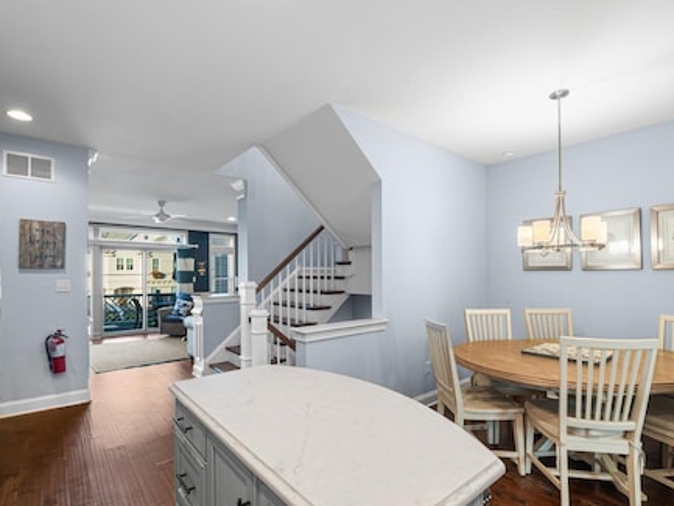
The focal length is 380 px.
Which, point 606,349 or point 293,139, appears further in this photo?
point 293,139

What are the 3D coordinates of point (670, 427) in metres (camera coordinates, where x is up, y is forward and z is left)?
(-0.98, 2.10, -1.85)

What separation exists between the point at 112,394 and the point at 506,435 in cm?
402

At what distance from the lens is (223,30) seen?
2.10m

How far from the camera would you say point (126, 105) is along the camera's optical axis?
291 centimetres

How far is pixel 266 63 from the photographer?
2420 mm

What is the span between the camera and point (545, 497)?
2211mm

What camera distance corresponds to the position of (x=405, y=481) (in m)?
0.81

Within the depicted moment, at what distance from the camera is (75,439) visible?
2902mm

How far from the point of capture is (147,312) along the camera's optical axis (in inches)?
342

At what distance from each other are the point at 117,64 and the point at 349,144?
1752 mm

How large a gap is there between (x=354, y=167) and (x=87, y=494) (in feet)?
10.2

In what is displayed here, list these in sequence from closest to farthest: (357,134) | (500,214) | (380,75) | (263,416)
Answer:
(263,416) < (380,75) < (357,134) < (500,214)

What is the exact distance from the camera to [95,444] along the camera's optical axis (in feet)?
9.30

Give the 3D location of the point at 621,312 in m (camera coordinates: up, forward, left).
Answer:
(-0.57, 3.61, -2.69)

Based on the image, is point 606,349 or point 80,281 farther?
point 80,281

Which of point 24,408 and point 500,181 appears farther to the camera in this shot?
point 500,181

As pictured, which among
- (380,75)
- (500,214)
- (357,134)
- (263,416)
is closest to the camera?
(263,416)

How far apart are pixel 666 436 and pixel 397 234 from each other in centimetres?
229

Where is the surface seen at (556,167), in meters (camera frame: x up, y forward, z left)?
(0.90, 4.12, -2.33)

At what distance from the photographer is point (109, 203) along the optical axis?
23.1ft

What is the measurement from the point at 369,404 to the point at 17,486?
2500 mm

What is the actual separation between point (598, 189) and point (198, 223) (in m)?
8.21
